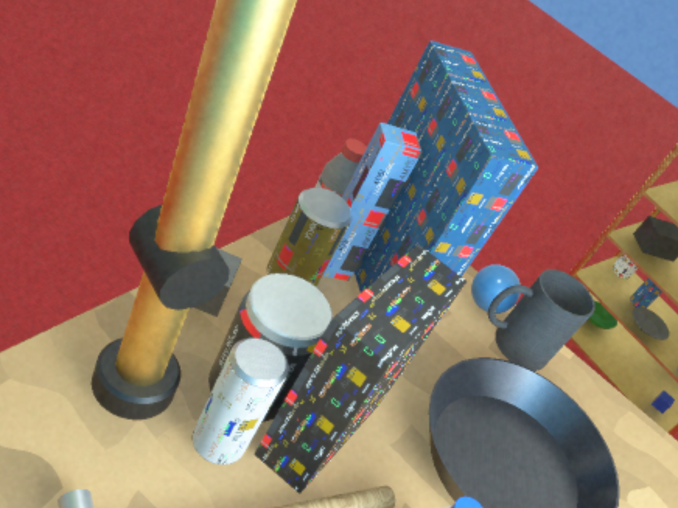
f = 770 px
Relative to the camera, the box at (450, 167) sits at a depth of 819 mm.
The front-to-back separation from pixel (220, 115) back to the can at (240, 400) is 139 mm.
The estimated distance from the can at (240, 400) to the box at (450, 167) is 340 mm.
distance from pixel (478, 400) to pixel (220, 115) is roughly 540 mm
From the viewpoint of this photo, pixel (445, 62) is 866 mm away.
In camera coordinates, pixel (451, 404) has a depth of 893 mm.
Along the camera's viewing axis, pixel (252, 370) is 647 mm out.
